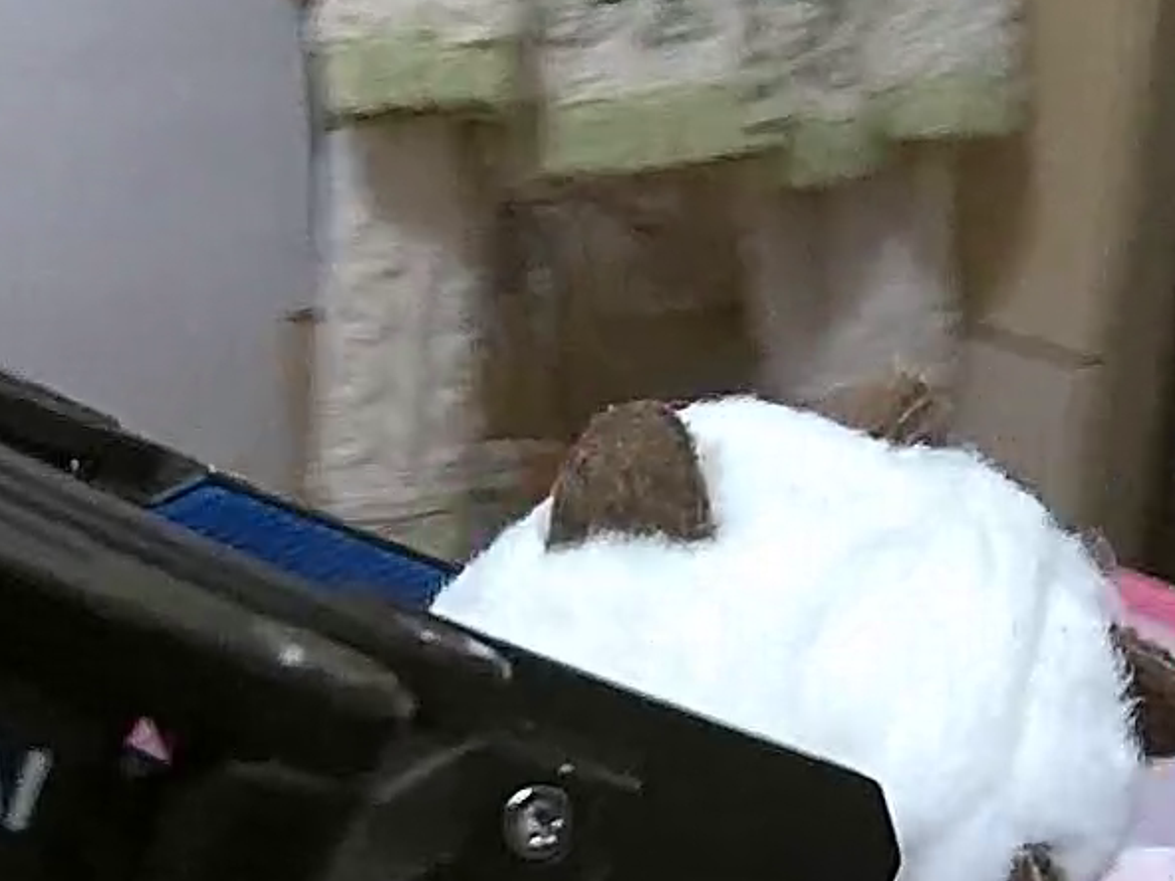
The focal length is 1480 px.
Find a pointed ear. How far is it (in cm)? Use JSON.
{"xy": [630, 477], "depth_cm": 14.9}
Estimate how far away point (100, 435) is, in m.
0.153
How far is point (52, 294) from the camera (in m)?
1.317
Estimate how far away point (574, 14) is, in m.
0.886
